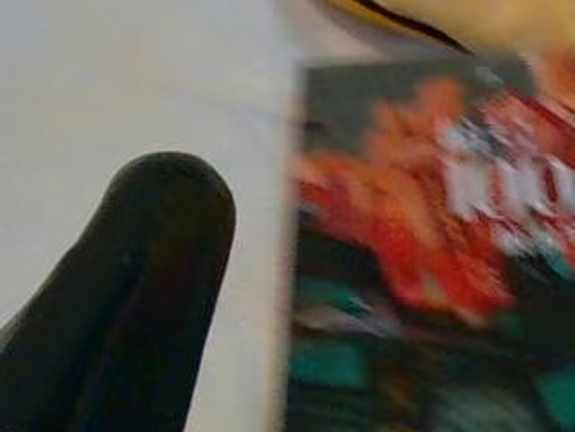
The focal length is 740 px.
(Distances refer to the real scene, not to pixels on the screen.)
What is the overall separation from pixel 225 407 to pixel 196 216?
14.3 centimetres

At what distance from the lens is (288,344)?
0.221 meters

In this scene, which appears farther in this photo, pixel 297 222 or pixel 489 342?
pixel 297 222

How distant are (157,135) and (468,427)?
0.515 feet

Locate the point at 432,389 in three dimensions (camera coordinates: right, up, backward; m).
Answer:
(0.040, -0.048, -0.204)

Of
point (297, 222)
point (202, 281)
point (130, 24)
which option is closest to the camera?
point (202, 281)

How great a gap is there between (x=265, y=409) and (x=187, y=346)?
13.8 centimetres

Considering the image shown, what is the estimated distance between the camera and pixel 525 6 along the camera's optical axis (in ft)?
0.887

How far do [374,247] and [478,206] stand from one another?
0.038 metres

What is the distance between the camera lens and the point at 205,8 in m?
0.323

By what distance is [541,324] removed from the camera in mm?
211

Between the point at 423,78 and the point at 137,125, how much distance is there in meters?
0.111

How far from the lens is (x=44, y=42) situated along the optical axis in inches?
12.62

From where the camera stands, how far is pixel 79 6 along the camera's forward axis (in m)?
0.332

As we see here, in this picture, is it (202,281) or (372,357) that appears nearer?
(202,281)

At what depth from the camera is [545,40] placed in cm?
26.7

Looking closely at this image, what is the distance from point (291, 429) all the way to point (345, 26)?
0.568 feet

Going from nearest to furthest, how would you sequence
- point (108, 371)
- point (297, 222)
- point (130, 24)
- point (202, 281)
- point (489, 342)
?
point (108, 371), point (202, 281), point (489, 342), point (297, 222), point (130, 24)

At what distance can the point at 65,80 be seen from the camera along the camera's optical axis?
1.003 feet

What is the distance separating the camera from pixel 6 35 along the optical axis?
12.79 inches

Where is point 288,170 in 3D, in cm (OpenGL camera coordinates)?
(0.1, 1.7, -26.8)

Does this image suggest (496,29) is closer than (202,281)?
No

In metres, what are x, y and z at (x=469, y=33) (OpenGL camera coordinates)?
(0.071, 0.071, -0.276)
